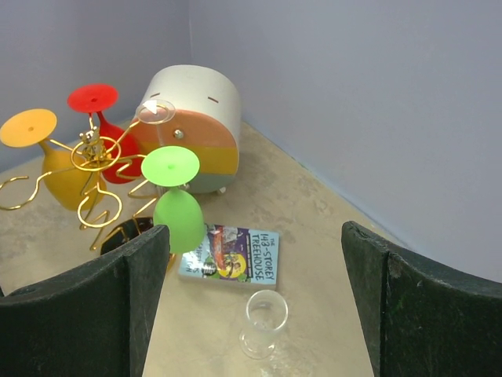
Q: What lateral correction lines the TCP up with the disc at (171, 165)?
A) right: 11.3 cm
B) left: 11.3 cm
A: B
Q: how far in front of the tool tip is the disc at (171, 165), along the approach
A) 31.0 cm
B) 20.7 cm
A: B
